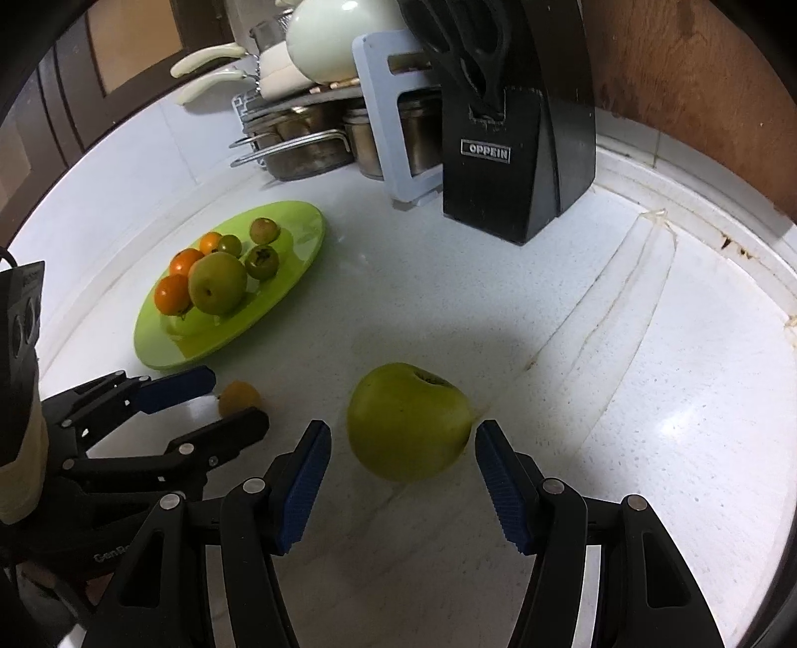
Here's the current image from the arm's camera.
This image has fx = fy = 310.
Estimate the offset from the camera to the green apple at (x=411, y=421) in inches, expressed along x right, y down, z forward.
(0.1, 1.1, 4.0)

